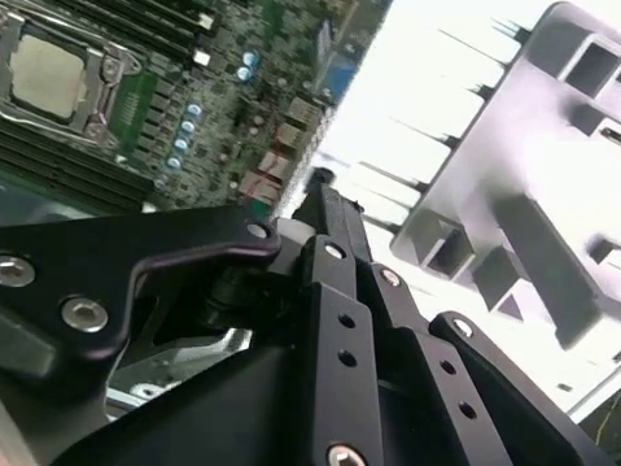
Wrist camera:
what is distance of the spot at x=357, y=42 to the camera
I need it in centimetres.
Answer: 21.1cm or so.
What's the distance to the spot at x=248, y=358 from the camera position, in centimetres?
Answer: I'd estimate 8.6cm.
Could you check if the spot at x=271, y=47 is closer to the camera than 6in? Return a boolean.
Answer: False
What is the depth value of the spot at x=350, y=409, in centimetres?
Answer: 7.5cm from the camera.
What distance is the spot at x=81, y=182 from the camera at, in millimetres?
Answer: 364mm, roughly.
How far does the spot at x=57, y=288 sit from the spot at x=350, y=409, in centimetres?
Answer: I'd say 4.6cm.
